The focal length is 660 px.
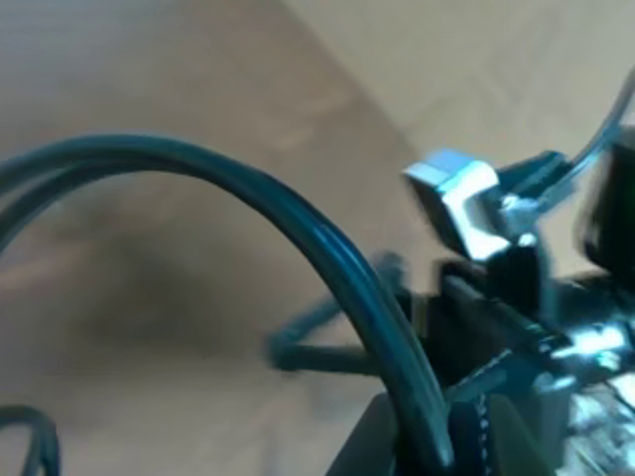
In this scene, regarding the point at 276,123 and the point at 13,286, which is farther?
the point at 276,123

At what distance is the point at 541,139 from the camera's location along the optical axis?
85.0cm

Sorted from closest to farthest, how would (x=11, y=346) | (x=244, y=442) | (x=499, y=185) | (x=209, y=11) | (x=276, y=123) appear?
(x=499, y=185)
(x=11, y=346)
(x=244, y=442)
(x=276, y=123)
(x=209, y=11)

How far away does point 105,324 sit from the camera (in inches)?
18.66

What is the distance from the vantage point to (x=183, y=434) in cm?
46.0

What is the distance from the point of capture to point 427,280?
0.76 metres

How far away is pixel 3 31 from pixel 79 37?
0.07 m

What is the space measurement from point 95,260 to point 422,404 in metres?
0.45

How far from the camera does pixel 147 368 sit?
1.551 feet

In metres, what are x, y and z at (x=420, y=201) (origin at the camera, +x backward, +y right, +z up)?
(-0.286, 0.046, 0.016)

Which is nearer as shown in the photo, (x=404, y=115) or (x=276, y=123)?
(x=276, y=123)

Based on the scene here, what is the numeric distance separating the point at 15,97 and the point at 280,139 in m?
0.27

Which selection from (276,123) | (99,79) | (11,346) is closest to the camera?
(11,346)

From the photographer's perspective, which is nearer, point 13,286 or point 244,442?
point 13,286

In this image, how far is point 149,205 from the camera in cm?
56.1

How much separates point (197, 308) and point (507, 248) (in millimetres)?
309

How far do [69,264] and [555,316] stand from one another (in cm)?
33.8

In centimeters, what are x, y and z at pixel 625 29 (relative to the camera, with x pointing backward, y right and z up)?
(-75.1, 38.5, 26.3)

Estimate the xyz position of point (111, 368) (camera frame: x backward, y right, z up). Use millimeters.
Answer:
(-457, -128, -83)

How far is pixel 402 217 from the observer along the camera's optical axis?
2.647 ft

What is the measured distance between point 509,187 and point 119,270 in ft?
1.07

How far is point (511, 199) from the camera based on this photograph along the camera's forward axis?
26.5 cm

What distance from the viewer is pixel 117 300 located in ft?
1.61
